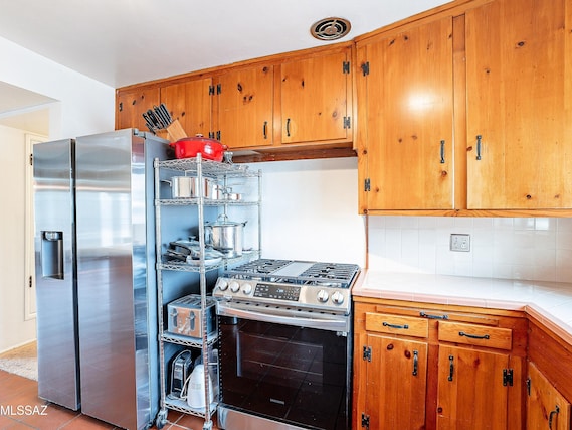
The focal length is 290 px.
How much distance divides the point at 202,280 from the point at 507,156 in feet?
5.76

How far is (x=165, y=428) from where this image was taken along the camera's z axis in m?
1.79

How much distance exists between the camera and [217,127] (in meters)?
2.19

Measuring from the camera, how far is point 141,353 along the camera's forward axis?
1.71m

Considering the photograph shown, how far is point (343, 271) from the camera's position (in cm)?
189

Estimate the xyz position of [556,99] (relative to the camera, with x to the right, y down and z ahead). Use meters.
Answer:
(1.27, -0.54, 1.38)

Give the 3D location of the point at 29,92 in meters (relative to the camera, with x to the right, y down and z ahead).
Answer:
(-1.78, -0.85, 1.98)

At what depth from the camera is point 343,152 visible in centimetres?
215

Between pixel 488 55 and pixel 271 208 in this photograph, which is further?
pixel 271 208

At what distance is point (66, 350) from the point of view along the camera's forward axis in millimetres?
1859

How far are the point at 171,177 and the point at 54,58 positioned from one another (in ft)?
4.15

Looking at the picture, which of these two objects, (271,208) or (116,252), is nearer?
(116,252)

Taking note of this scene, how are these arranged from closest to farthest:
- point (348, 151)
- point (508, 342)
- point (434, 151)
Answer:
point (508, 342), point (434, 151), point (348, 151)

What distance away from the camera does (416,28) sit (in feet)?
5.48

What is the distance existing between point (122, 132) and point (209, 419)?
177cm

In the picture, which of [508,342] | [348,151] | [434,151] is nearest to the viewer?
[508,342]

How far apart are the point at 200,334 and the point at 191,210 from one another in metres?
0.85

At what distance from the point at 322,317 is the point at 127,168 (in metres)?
1.39

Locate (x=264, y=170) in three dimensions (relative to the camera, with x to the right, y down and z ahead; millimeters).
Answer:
(-177, -366, 2398)

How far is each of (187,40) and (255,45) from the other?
44 cm

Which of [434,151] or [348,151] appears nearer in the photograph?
[434,151]

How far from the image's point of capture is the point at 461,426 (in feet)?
4.66

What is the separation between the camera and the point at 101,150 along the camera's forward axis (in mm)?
1730
